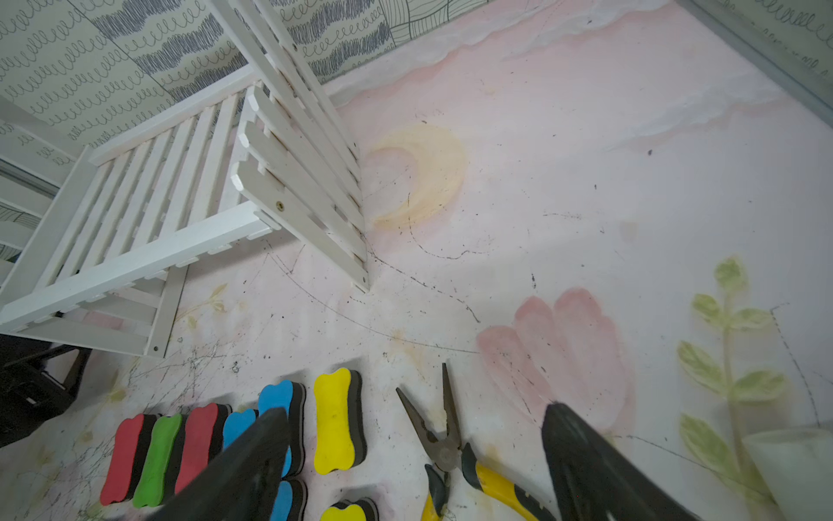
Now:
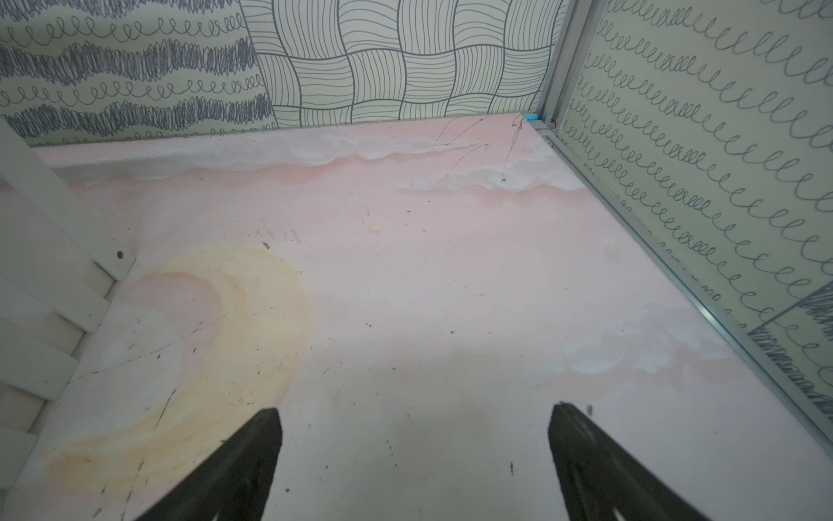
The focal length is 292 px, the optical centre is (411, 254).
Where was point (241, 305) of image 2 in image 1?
[423, 153]
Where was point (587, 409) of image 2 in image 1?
[648, 153]
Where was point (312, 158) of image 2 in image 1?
[431, 59]
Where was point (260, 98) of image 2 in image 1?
[381, 25]
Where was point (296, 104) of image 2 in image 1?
[406, 21]
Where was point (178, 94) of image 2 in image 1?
[331, 44]
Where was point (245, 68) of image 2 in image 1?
[369, 5]
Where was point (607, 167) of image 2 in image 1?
out of view
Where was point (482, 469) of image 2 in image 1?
[577, 190]
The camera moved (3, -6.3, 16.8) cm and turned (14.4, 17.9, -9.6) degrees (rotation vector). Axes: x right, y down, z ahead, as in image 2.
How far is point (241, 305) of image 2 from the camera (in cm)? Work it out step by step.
In image 1: (423, 153)
Lens distortion: small
With the camera's turn undone = (423, 153) rotated by (-14.4, -17.9, 9.6) degrees = (342, 224)
Parallax in x = 342 - 241 = 101 px
Pixels from centre = 342 - 411 = -69 px
Depth = (focal length × move right - pixels from centre × move ahead) / parallax = (292 × 3 - (-69) × 16.8) / 101 = (876 - (-1159.2)) / 101 = 2035.2 / 101 = 20.2 cm
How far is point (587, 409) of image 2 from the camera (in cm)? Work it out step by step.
In image 1: (648, 153)
Lens distortion: small, but non-square pixels can throw off triangulation
Estimated depth ≈ 16.4 cm
